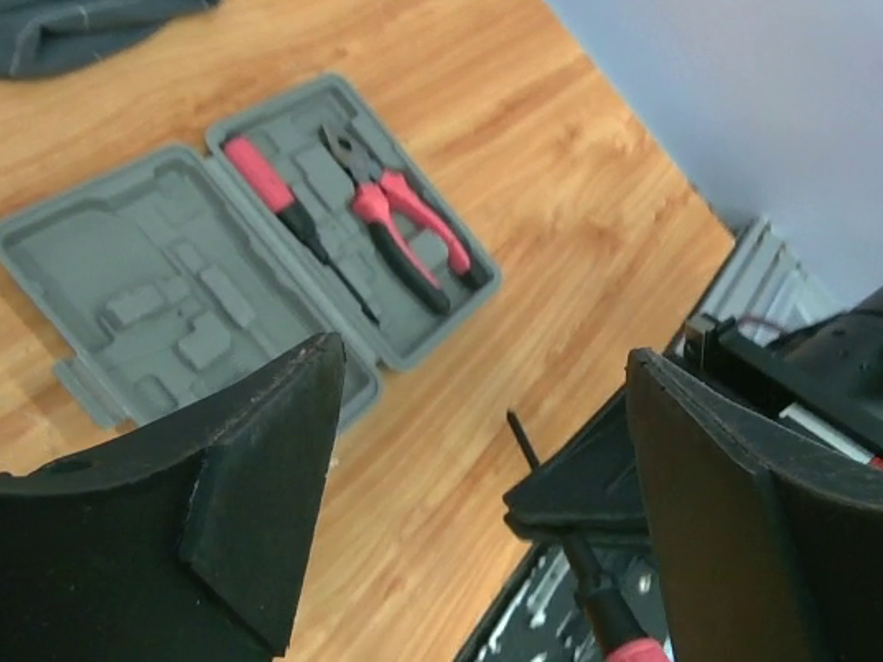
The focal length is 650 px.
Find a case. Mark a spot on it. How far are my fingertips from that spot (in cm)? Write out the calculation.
Where the fingertips would meet: pixel (481, 352), depth ≈ 14.9 cm
Case: pixel (168, 275), depth ≈ 37.8 cm
Forward = object depth - fingertip depth = 37.8 - 14.9 = 22.9 cm
Right of the fingertips ≈ -18.6 cm
Down from the fingertips ≈ -1.7 cm
Straight-line distance = sqrt(forward^2 + right^2 + down^2) = sqrt(22.9^2 + (-18.6)^2 + (-1.7)^2) = 29.6 cm
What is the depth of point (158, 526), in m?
0.067
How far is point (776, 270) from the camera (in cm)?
71.9
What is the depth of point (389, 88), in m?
0.524
